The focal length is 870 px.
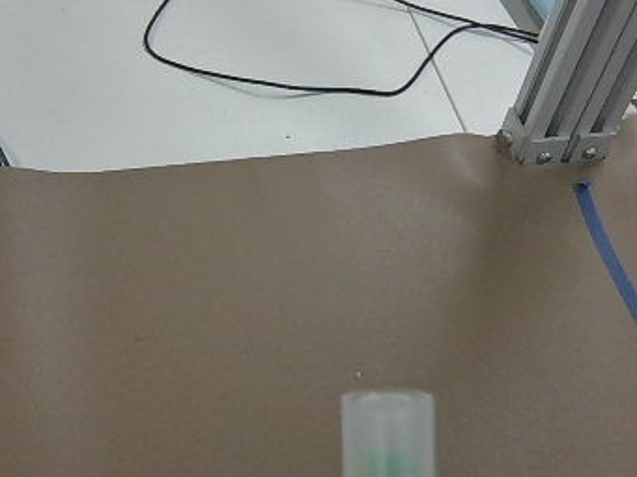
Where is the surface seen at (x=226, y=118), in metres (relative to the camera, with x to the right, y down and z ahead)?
(-0.074, -0.097, 0.702)

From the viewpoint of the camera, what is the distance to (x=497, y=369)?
463 mm

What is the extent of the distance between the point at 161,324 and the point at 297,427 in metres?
0.090

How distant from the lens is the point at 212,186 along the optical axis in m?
0.515

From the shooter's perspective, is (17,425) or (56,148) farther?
(56,148)

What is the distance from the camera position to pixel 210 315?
0.462 m

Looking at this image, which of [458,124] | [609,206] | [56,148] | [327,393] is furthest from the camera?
[458,124]

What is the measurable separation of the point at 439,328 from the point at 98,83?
1.255 ft

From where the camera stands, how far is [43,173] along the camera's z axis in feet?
1.651

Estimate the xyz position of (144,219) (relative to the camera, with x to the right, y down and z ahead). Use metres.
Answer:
(-0.099, -0.011, 0.494)

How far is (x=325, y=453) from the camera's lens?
0.423 meters

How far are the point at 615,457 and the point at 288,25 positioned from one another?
49.0cm

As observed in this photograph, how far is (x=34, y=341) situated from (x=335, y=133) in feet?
1.104

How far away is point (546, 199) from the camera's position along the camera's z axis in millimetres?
538

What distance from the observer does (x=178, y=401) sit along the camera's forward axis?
16.98 inches

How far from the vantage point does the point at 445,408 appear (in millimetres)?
445

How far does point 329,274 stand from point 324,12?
0.388m

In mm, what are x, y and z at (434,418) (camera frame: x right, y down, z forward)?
(58, 90, 442)

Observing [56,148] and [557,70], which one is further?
[56,148]

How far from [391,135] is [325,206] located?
0.700ft

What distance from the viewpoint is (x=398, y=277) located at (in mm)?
491

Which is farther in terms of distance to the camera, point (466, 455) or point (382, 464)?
point (466, 455)

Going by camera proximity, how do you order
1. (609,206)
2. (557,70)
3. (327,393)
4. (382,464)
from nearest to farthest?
(382,464)
(327,393)
(557,70)
(609,206)
